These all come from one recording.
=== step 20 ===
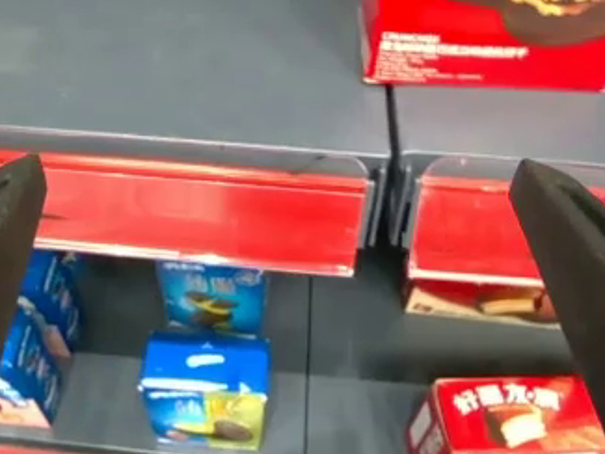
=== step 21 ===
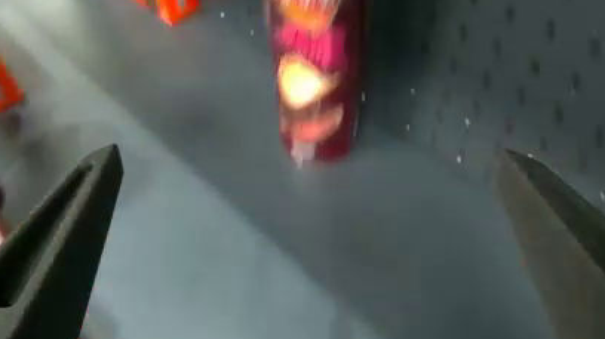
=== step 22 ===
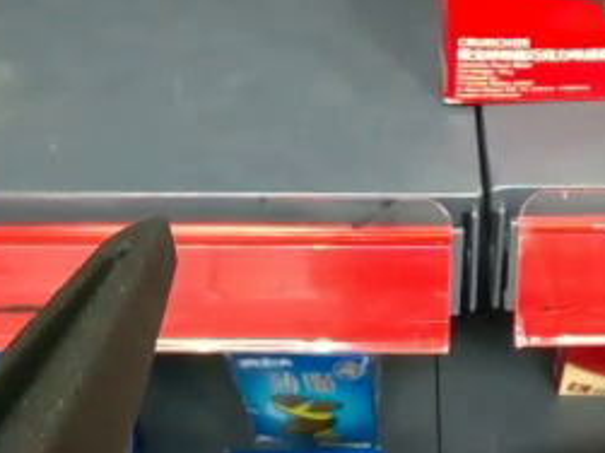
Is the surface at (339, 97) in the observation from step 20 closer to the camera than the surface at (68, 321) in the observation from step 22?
No.

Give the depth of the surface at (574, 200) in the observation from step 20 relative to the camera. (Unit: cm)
Around 11.3 cm.

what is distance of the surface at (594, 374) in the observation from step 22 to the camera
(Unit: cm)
Around 60.3 cm.

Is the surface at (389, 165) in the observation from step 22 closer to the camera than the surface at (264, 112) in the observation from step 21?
Yes.

